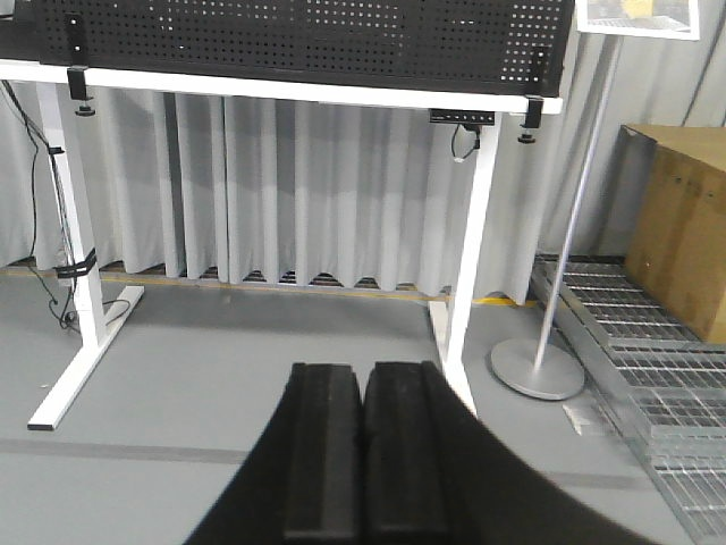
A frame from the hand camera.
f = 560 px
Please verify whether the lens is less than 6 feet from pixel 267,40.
yes
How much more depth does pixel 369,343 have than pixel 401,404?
Depth difference is 5.6 feet.
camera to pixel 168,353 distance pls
5.5 feet, roughly.
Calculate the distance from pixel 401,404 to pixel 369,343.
Around 5.7 feet.
